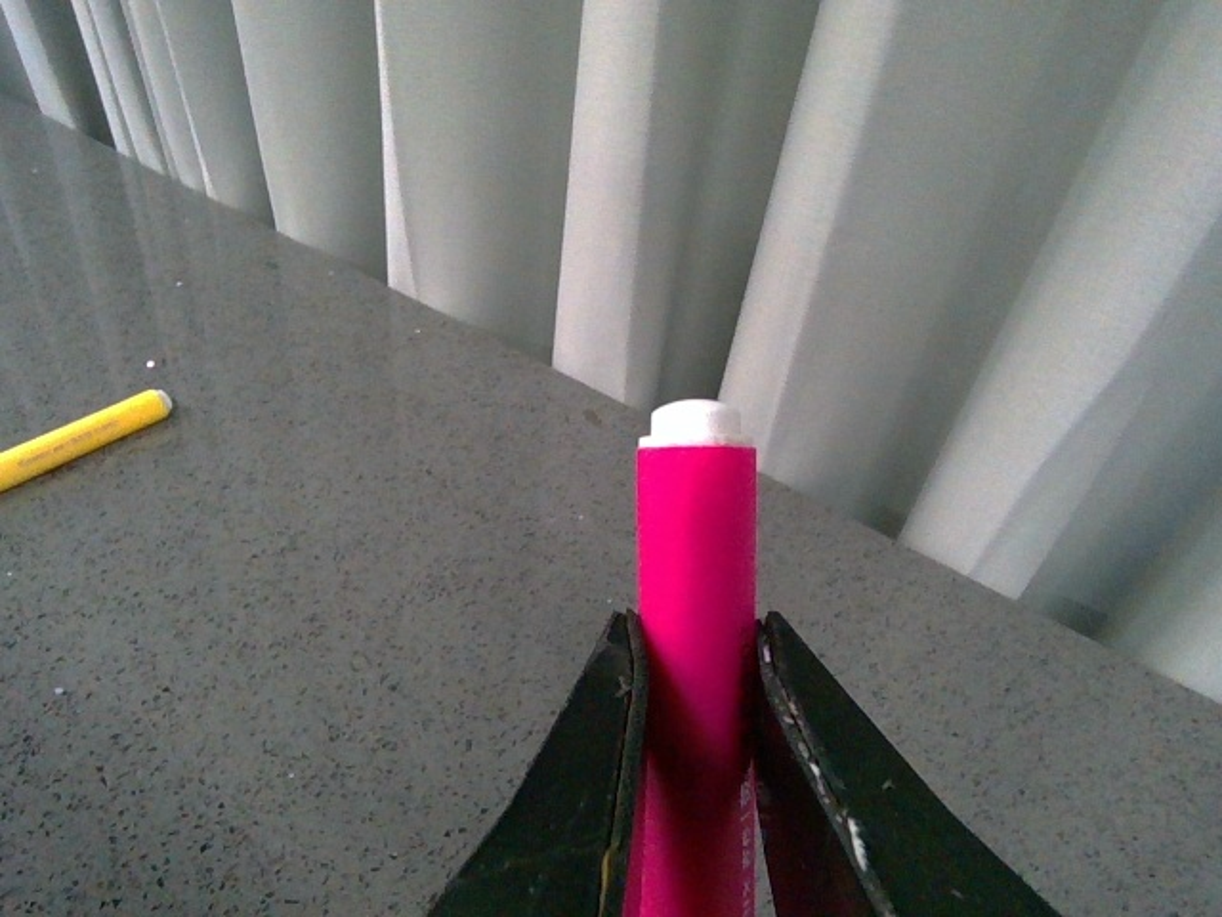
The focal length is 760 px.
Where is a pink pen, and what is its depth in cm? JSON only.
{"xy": [694, 839], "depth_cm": 9.0}
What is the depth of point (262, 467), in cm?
40.2
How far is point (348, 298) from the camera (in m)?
0.55
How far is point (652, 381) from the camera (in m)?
0.49
